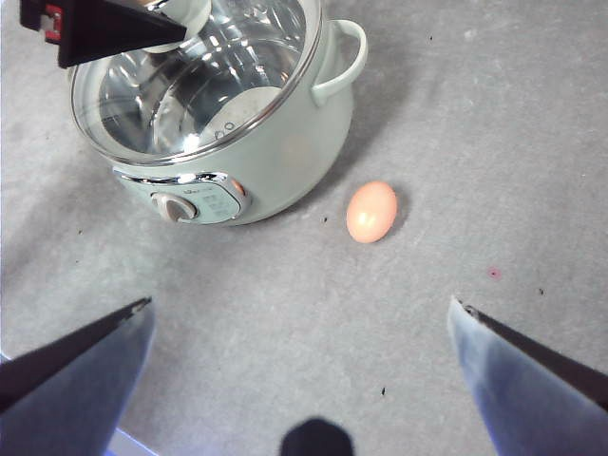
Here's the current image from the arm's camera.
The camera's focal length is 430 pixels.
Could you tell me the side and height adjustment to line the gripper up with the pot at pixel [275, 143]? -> left 28 millimeters, up 11 millimeters
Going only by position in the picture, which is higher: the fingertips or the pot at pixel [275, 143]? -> the pot at pixel [275, 143]
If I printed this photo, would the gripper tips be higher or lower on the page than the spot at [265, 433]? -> higher
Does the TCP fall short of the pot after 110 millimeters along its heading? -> yep
